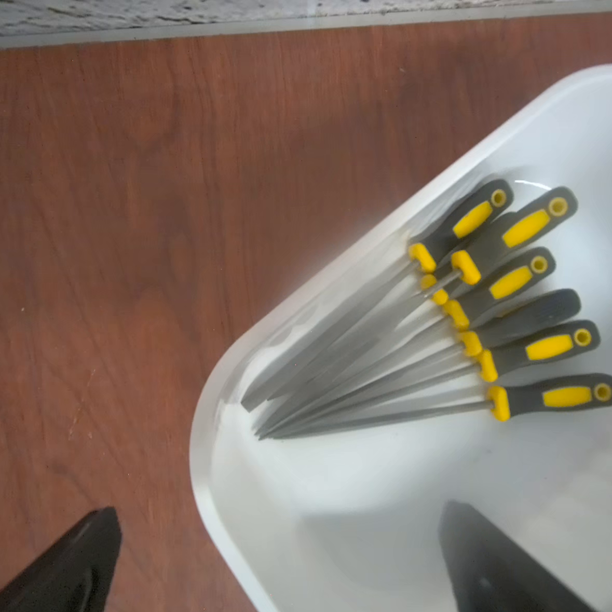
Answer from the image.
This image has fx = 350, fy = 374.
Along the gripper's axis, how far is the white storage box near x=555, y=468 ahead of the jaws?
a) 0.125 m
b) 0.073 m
b)
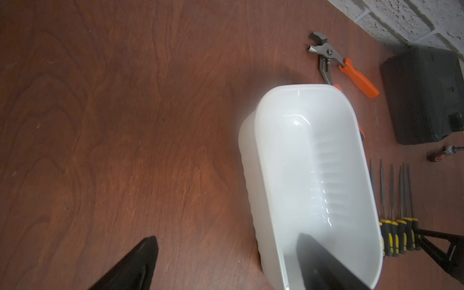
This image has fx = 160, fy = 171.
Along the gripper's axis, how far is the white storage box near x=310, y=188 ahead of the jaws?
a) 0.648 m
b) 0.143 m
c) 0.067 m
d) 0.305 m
b)
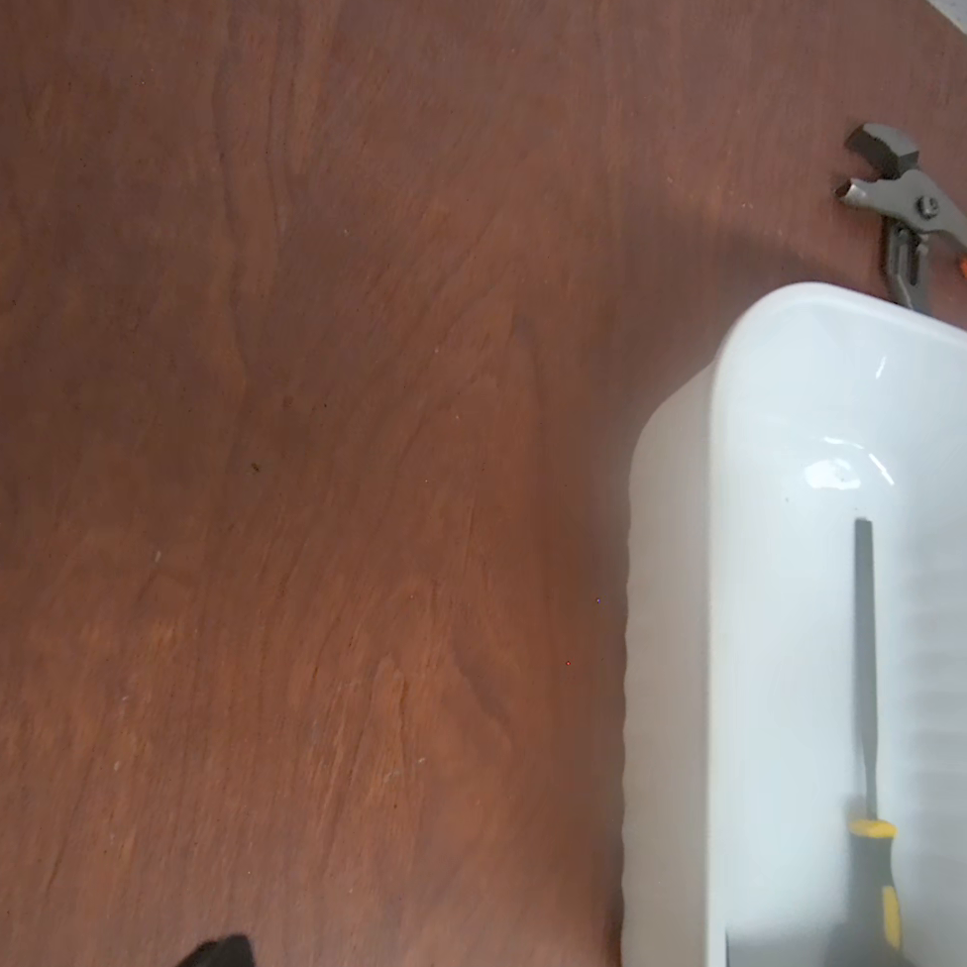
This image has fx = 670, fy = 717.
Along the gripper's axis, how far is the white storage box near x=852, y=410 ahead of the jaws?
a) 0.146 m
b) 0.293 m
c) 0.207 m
c)
